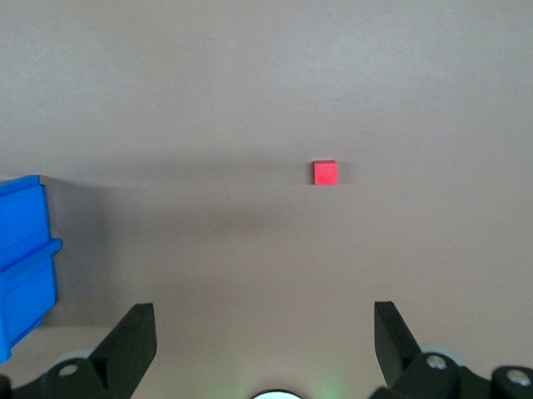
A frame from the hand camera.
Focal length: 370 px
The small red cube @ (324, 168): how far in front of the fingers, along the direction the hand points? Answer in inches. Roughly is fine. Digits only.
17
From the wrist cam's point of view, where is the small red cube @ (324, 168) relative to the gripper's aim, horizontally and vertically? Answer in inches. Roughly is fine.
right by 3 / up by 1
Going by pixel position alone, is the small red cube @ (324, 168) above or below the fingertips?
above
